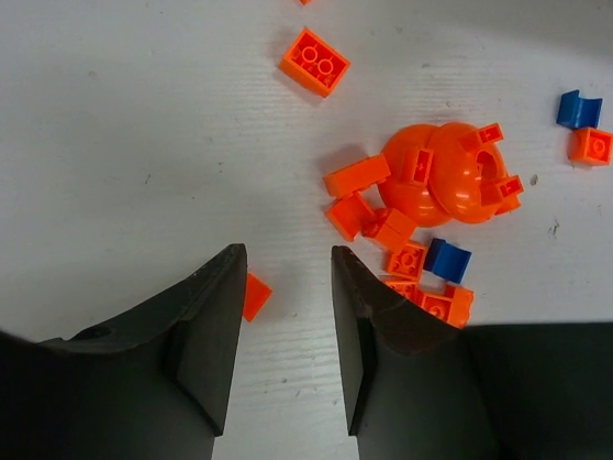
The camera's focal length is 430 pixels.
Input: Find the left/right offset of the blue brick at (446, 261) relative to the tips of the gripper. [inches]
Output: From here, 2.6 inches to the right.
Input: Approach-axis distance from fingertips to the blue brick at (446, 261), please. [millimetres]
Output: 22 millimetres or so.
